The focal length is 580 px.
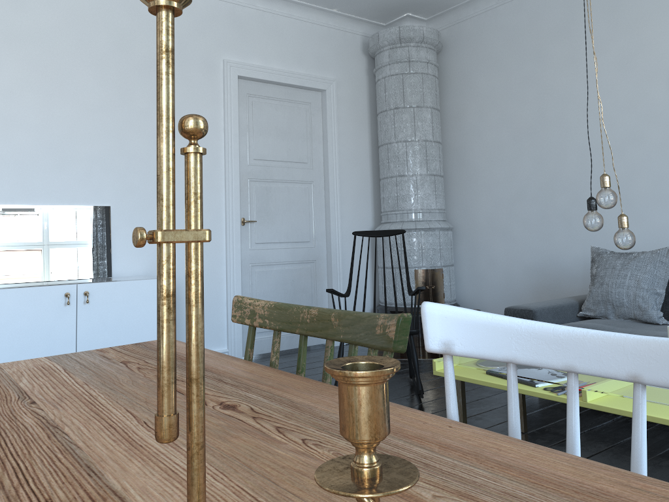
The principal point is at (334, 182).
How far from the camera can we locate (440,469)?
517 millimetres

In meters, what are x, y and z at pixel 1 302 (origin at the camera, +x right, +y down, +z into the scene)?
(-1.84, 0.66, 3.17)

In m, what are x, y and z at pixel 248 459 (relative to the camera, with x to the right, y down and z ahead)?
(-0.08, 0.27, 0.56)

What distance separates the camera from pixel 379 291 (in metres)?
5.36

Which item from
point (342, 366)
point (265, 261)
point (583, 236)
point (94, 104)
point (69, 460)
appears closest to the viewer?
point (342, 366)

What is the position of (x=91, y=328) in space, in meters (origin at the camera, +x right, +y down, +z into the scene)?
(-1.45, 0.87, 3.44)

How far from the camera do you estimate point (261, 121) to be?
16.5 ft

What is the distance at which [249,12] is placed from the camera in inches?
197

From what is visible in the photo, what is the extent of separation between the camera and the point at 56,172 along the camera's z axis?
12.9ft

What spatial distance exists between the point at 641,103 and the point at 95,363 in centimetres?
416

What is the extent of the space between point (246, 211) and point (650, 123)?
10.3 ft

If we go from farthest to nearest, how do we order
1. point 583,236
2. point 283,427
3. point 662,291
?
point 583,236, point 662,291, point 283,427

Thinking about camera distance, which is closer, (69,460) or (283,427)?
(69,460)

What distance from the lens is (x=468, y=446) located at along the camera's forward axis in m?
0.57

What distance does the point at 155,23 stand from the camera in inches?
176

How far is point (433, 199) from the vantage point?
523 cm

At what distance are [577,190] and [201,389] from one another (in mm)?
4606

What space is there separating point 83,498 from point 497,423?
2738 millimetres

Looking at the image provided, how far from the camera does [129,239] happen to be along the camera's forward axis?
4179 mm

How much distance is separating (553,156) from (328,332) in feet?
13.7

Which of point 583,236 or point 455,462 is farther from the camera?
point 583,236

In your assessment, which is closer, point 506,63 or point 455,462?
point 455,462

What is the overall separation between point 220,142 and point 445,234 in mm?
2158
